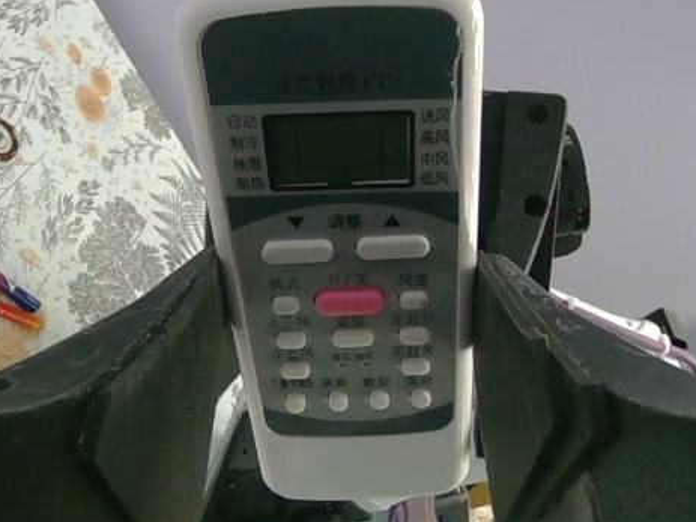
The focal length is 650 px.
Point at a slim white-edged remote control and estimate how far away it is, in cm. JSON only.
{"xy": [329, 50], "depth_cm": 11.2}
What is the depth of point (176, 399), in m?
0.095
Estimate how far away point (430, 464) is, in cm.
15.7
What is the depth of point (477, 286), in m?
0.136
